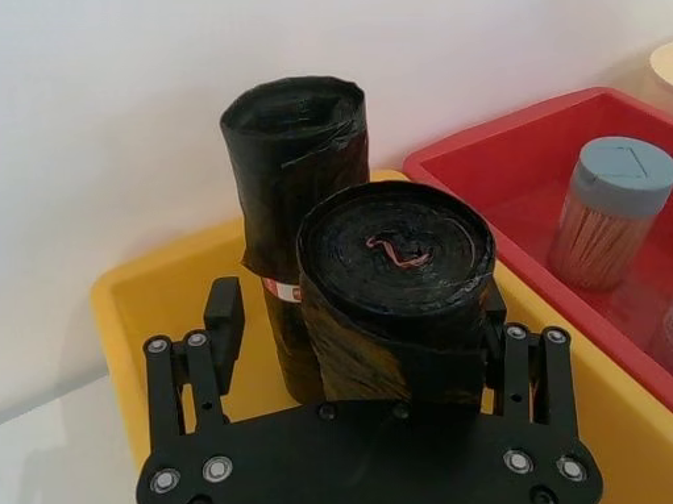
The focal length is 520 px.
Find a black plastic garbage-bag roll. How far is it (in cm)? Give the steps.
Pixel: (395, 254)
Opposite edges: (302, 287), (485, 296)
Size in pixels = sqrt((485 - 302)**2 + (296 - 287)**2) = 183 px
Actual size ~ 4.0 cm
Depth = focal length * actual size / size in pixels = 520 * 4.0 / 183 = 11.4 cm
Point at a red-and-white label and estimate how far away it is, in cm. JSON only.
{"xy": [283, 291], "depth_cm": 20.4}
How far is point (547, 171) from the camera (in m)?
0.376
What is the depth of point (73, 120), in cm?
21.8
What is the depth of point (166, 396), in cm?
11.7
